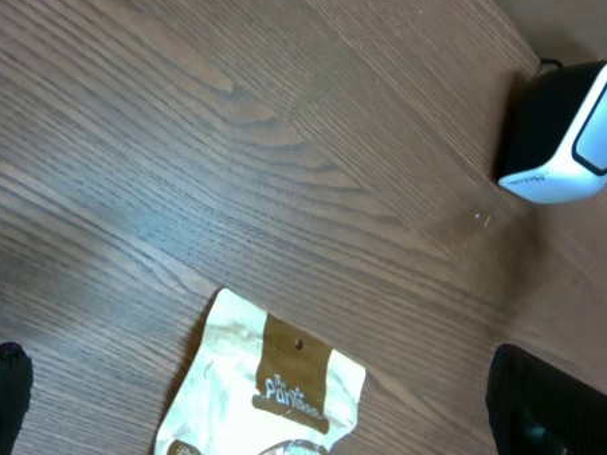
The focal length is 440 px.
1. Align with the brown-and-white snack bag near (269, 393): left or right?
Right
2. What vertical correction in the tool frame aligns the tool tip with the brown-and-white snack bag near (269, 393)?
6.7in down
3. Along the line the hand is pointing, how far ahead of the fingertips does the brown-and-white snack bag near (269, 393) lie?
5.6in
